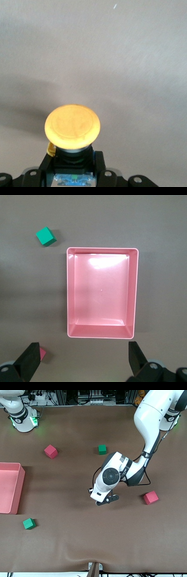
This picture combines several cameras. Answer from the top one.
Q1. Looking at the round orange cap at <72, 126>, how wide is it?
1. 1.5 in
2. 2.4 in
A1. 1

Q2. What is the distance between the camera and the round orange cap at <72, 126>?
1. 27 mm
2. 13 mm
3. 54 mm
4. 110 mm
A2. 4

